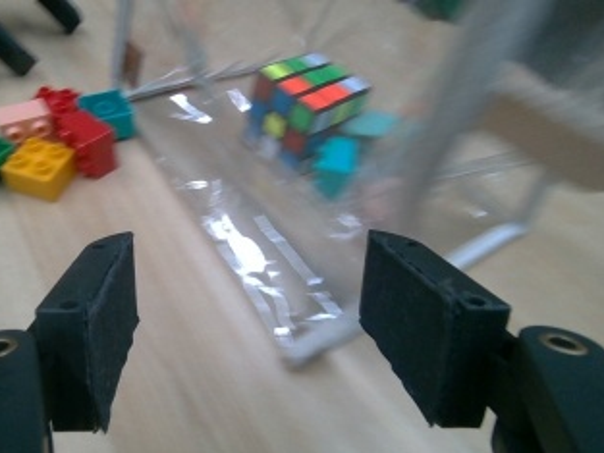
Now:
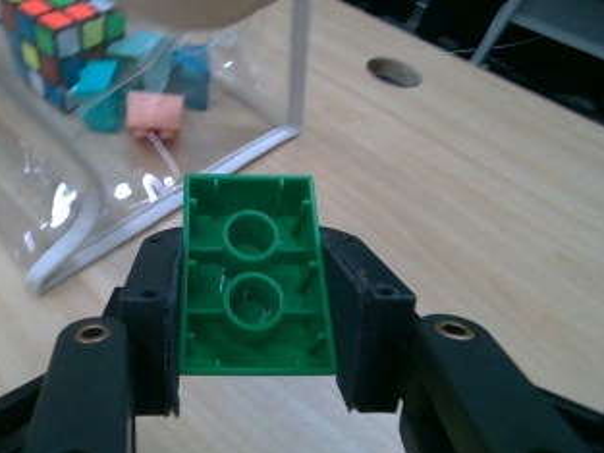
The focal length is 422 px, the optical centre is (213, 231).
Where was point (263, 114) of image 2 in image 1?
[490, 206]
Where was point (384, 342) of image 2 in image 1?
on the gripper
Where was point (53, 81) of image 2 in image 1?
[292, 151]
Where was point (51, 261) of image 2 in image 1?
[315, 342]
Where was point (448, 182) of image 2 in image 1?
out of view
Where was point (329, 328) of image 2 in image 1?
on the gripper
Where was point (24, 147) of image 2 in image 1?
[260, 210]
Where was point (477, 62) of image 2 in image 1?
out of view
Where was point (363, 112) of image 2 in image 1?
[597, 215]
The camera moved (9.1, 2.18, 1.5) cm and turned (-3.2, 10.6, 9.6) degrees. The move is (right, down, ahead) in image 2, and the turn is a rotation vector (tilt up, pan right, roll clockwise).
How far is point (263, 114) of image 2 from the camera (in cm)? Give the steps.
Match in image 1: (490, 206)
Lens distortion: small
Without the rotation = (490, 206) rotated by (3.2, -10.6, -9.6) degrees = (382, 150)
Parallax in x = 382 − 263 = 119 px
Pixels from centre = 382 − 213 = 169 px
Depth = (focal length × move right − pixels from centre × move ahead) / parallax = (422 × 9.1 − 169 × 1.5) / 119 = (3840.2 − 253.5) / 119 = 3586.7 / 119 = 30.1 cm
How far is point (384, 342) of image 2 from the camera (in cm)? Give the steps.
Match in image 1: it moves with the camera, so can't triangulate
Depth ≈ 7.2 cm
